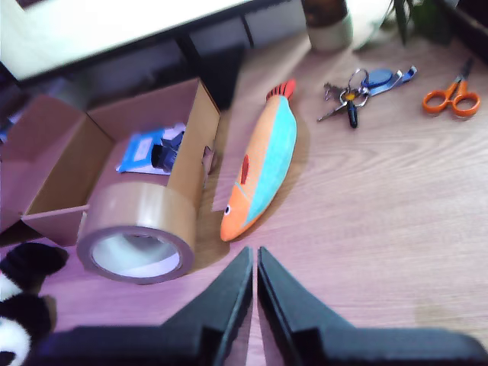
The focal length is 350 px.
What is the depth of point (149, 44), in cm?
51.4
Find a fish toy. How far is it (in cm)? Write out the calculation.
Position in the image: (259, 163)
Endpoints: (244, 156), (288, 171)
Span in the image = sqrt((288 - 244)^2 + (171 - 156)^2) = 46 px
Actual span: about 4.9 cm
Distance = focal length * actual span / span in the image = 350 * 4.9 / 46 = 37.3 cm
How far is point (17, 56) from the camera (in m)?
0.559
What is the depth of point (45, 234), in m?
0.441
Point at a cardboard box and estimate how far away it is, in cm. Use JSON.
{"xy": [194, 146], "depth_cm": 42.8}
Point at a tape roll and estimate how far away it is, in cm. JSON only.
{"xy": [138, 232], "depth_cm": 30.3}
